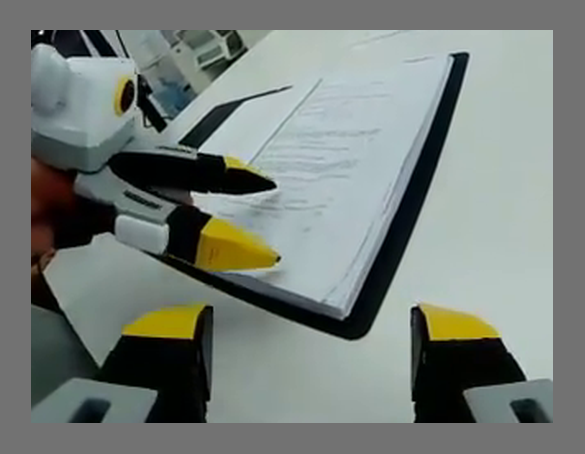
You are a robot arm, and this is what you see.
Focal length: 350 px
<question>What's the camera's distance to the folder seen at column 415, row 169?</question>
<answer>245 mm</answer>
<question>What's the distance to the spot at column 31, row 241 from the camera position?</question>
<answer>204 mm</answer>
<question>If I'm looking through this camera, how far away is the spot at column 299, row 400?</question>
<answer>175 mm</answer>
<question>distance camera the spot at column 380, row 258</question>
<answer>212 mm</answer>
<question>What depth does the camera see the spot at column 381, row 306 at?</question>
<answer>190 mm</answer>
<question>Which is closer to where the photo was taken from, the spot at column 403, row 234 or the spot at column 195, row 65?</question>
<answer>the spot at column 403, row 234</answer>
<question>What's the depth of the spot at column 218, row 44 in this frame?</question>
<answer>2954 mm</answer>
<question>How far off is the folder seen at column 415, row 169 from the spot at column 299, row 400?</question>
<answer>179 mm</answer>
